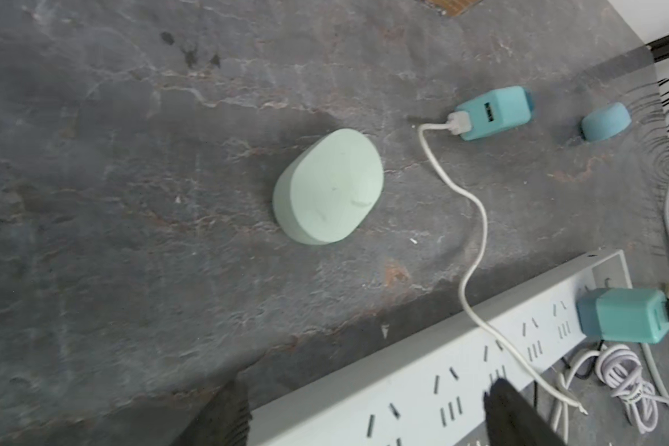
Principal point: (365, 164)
quick one: x, y, z of the teal adapter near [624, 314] from the camera in cm? axes x right, y down, z forward.
Answer:
[17.5, 8.9, 25.7]
From the gripper's fingertips, what is the position of the power strip, in cm? Axes: x right, y down, z forward.
Answer:
[-0.7, 4.6, 5.4]
